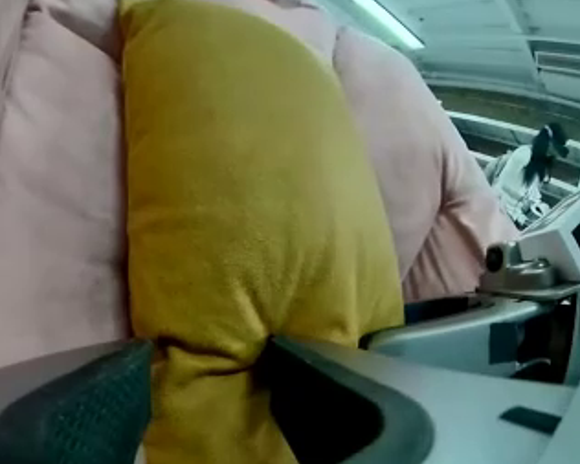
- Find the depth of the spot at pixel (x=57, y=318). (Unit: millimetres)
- Roughly 103 mm.
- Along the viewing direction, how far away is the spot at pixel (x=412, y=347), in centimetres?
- Estimated at 13.3 cm.
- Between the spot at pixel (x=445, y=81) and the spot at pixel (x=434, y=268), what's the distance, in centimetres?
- Just about 510.7 cm.
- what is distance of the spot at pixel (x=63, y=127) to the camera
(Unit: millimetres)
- The camera is 115 mm from the spot at pixel (x=63, y=127).
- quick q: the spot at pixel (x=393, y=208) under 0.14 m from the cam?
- No.
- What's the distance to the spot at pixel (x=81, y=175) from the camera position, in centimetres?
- 12.3 cm from the camera.
